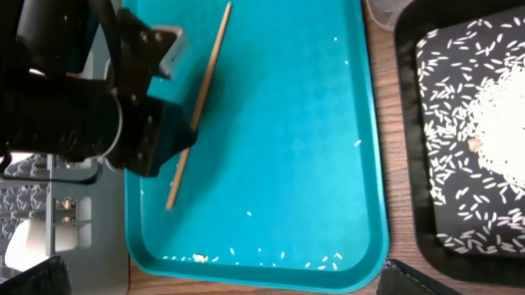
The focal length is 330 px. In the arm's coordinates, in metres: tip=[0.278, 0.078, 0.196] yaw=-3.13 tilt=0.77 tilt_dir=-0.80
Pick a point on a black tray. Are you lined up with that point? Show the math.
Black tray: pixel (467, 0)
Spot straight below the gripper: (361, 221)
Error right in the image ≈ 0.077 m
Error up in the image ≈ 0.152 m
Image right, in the arm's axes = (cos(yaw), sin(yaw)) = (cos(-3.13), sin(-3.13)) = (-1.000, -0.012)
Image up, in the arm's axes = (-sin(yaw), cos(yaw)) = (0.012, -1.000)
Move = error right * image right + error up * image up = 0.077 * (-1.000, -0.012) + 0.152 * (0.012, -1.000) = (-0.075, -0.153) m
Goal = tip + move = (0.278, 0.078) + (-0.075, -0.153) = (0.203, -0.075) m
Length of the move = sqrt((-0.075)^2 + (-0.153)^2) = 0.170 m
Lined up (within 0.02 m)? 0.170 >= 0.02, so no
